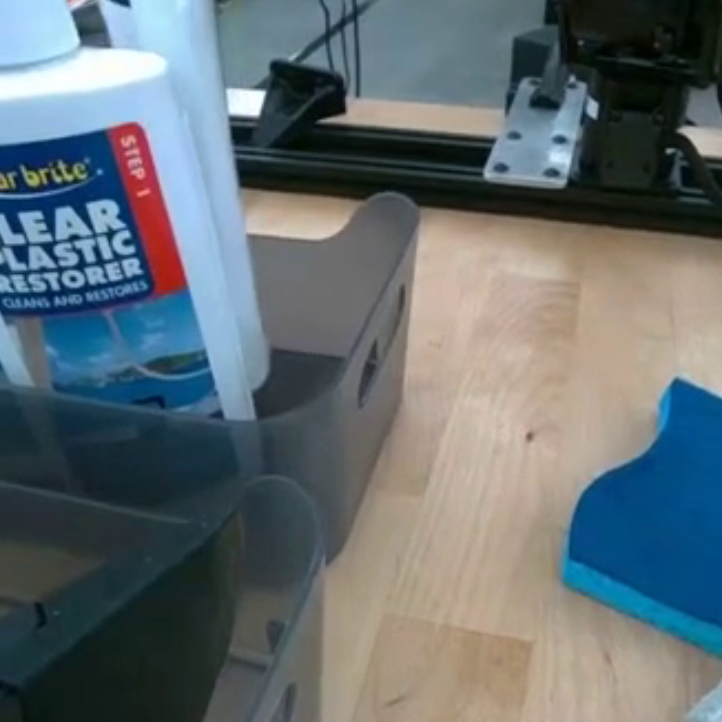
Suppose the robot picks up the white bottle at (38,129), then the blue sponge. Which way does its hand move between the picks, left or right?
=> Right.
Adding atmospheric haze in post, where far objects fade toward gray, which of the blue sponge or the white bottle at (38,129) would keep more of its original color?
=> The white bottle.
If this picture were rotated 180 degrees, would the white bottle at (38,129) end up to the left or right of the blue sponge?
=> Right.
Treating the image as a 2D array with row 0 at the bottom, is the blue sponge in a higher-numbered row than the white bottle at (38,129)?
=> No.
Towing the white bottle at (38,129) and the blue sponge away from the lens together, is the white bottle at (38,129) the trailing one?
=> Yes.
